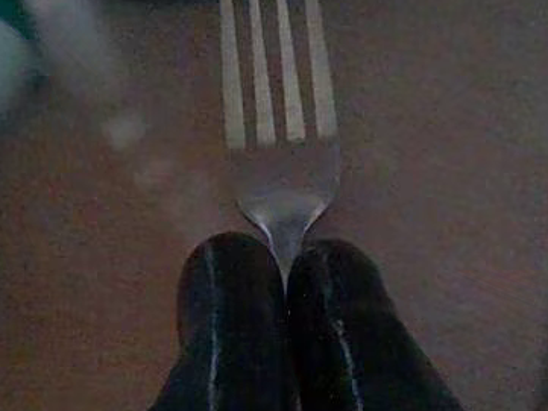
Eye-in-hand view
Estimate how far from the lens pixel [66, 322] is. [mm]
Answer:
Approximately 130 mm
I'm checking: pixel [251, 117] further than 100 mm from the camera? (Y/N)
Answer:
Y
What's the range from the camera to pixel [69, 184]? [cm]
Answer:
Approximately 16.1 cm
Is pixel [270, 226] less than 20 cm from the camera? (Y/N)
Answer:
Y
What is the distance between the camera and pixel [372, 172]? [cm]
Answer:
Approximately 13.3 cm
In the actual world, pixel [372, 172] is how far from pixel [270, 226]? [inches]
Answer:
Approximately 1.0 in
